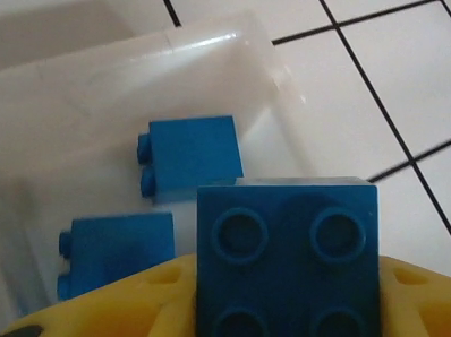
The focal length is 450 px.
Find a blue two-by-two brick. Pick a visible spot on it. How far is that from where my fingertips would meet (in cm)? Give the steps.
Where the fingertips would meet: pixel (282, 278), depth ≈ 9.4 cm
Blue two-by-two brick: pixel (289, 276), depth ≈ 7.9 cm
Forward = object depth − fingertip depth = 7.9 − 9.4 = -1.5 cm
Right of the fingertips ≈ 0.1 cm
Down from the fingertips ≈ -0.6 cm
Distance = √(forward² + right² + down²) = √((-1.5)² + 0.1² + (-0.6)²) = 1.6 cm
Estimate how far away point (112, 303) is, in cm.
7.1
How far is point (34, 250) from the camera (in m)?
0.19
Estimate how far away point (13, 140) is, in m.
0.16
